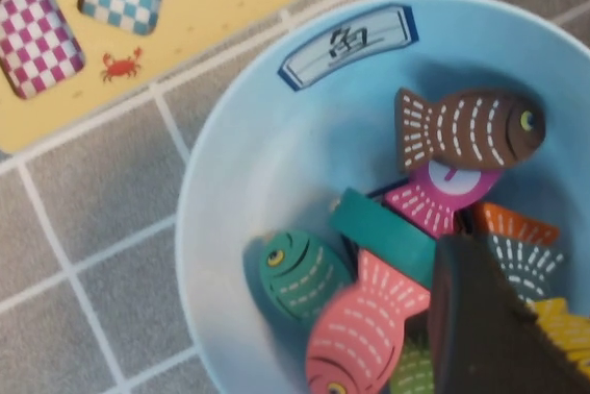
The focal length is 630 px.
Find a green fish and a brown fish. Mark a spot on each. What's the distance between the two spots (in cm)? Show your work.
Green fish: pixel (296, 274), depth ≈ 17.9 cm
Brown fish: pixel (472, 128), depth ≈ 17.1 cm
Gap in the image plane ≈ 6.3 cm
Depth gap = 17.9 - 17.1 = 0.8 cm
Straight-line distance = sqrt(gap in the image plane^2 + depth gap^2) = sqrt(6.3^2 + 0.8^2) = 6.4 cm
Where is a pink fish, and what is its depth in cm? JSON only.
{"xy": [363, 326], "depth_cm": 16.6}
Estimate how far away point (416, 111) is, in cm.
17.2
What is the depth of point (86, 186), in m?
0.199
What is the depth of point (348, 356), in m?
0.165
